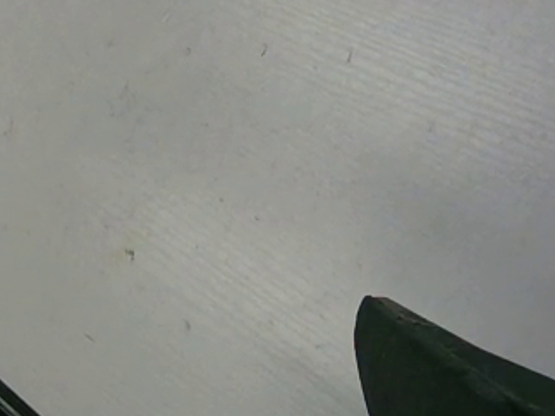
The distance between the lens and the spot at x=195, y=229 is 0.316 meters.
The distance between the lens and the spot at x=442, y=28 is 0.280 meters.
The distance between the lens and the spot at x=193, y=124 is 0.317 meters.
The distance between the lens and the spot at x=215, y=399 is 0.312 meters.
